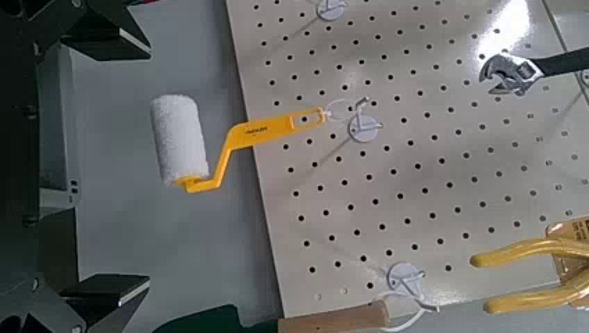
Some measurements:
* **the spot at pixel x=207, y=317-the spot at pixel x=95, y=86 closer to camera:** spot at pixel x=207, y=317
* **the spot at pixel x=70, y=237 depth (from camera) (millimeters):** 395
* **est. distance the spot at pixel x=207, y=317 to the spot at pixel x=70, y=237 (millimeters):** 216
